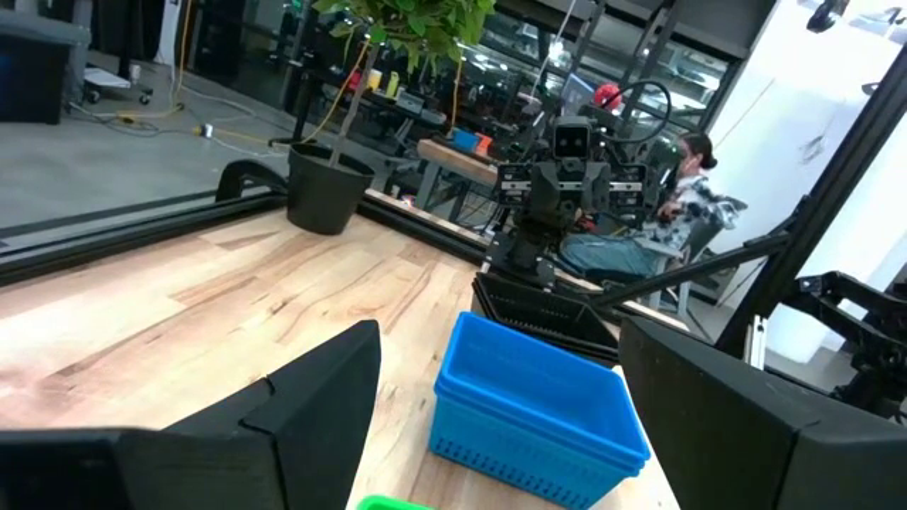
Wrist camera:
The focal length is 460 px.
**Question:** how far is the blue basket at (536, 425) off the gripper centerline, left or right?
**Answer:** Right by 4.0 centimeters.

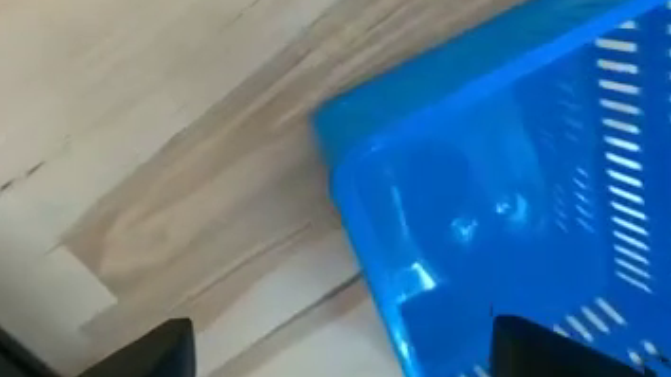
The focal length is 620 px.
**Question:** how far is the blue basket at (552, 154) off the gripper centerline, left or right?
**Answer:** Right by 8.4 centimeters.

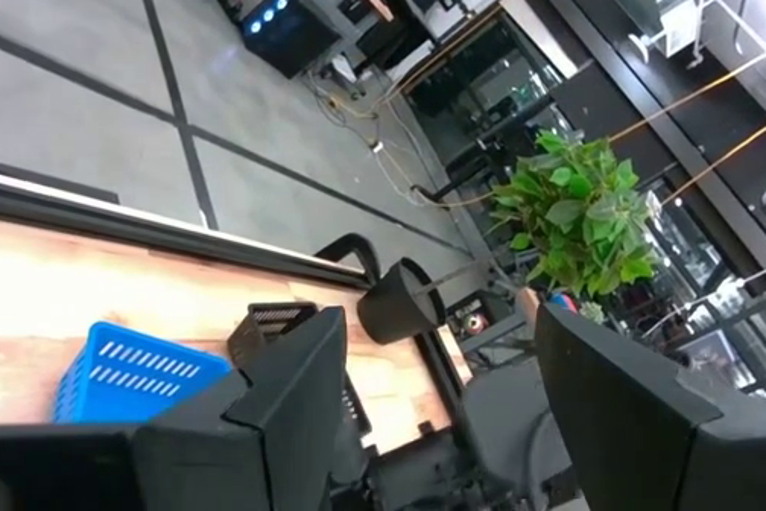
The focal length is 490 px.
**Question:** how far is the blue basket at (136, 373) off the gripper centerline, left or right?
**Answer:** Left by 20.3 centimeters.

